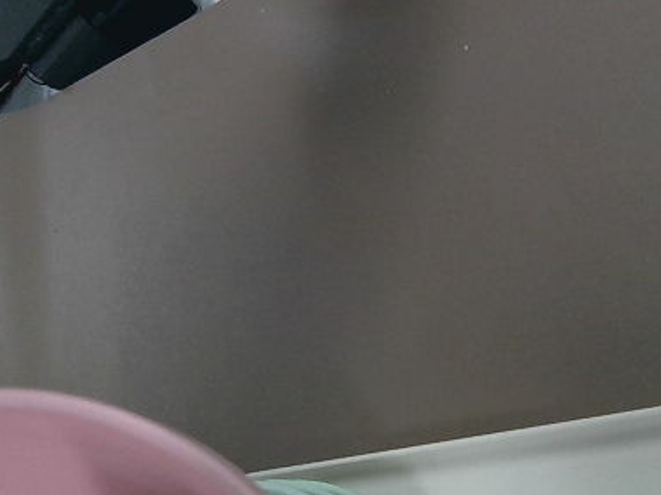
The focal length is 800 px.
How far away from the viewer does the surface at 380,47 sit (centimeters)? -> 42.4 centimeters.
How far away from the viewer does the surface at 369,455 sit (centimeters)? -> 36.7 centimeters.
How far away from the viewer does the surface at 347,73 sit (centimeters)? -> 43.1 centimeters.
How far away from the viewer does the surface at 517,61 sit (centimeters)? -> 38.2 centimeters.
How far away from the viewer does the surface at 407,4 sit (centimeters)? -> 42.1 centimeters.
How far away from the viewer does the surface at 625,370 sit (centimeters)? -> 32.4 centimeters.
